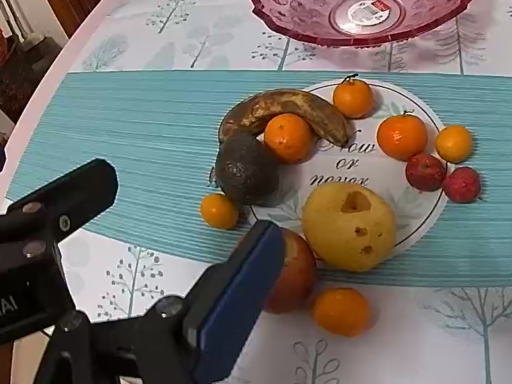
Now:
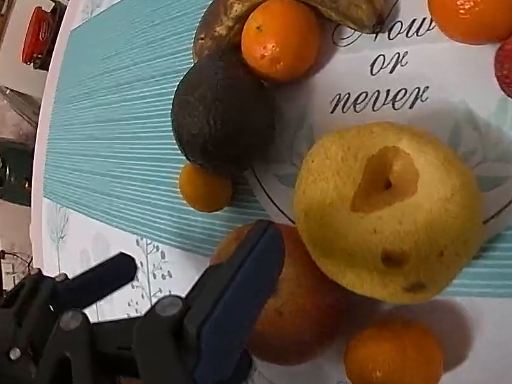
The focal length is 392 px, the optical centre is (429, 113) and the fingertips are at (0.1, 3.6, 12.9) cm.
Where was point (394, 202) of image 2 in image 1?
[359, 212]
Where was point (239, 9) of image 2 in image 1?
[261, 113]
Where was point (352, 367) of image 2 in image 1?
[319, 311]
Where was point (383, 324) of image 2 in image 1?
[338, 288]
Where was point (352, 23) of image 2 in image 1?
[332, 138]
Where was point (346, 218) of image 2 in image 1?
[337, 214]
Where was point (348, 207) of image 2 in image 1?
[339, 209]
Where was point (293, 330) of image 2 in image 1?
[291, 280]
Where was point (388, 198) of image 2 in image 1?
[357, 210]
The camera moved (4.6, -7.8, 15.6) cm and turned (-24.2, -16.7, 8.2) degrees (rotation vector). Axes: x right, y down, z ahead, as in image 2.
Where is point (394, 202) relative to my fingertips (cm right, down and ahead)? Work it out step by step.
Match in image 1: (359, 212)
Lens distortion: small
Corrected for the turn = (359, 212) rotated by (24.2, 16.7, -8.2) degrees = (478, 43)
Disparity in y = 43 - 202 = -159 px
Pixels from centre = 43 - 113 = -70 px
Depth = (focal length * move down - pixels from centre * move ahead) / disparity = (392 * (-7.8) - (-70) * 15.6) / (-159) = (-3057.6 - (-1092)) / (-159) = -1965.6 / (-159) = 12.4 cm
Right of the camera = (x - centre x) * depth / focal length = (394 - 429) * 12.4 / 392 = -1.1 cm
Down from the camera = (y - centre y) * depth / focal length = (202 - 113) * 12.4 / 392 = 2.8 cm
Offset = (right, down, depth) - fingertips = (-1.1, 2.8, 12.4) - (0.1, 3.6, 12.9) = (-1.2, -0.8, -0.5) cm
Between the fingers? yes
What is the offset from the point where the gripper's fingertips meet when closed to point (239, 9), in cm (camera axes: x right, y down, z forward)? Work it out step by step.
Match in image 1: (261, 113)
Lens distortion: significant, but it mostly cancels in the depth
Corrected for the turn = (261, 113) rotated by (24.2, 16.7, -8.2) degrees = (367, -40)
Disparity in x = 367 - 239 = 128 px
Pixels from centre = 367 - 429 = -62 px
Depth = (focal length * move right - pixels from centre * move ahead) / disparity = (392 * 4.6 - (-62) * 15.6) / 128 = (1803.2 - (-967.2)) / 128 = 2770.4 / 128 = 21.6 cm
Right of the camera ≈ -11.8 cm
Down from the camera ≈ -6.5 cm
Offset = (right, down, depth) - fingertips = (-11.8, -6.5, 21.6) - (0.1, 3.6, 12.9) = (-11.9, -10.1, 8.7) cm
Between the fingers? no
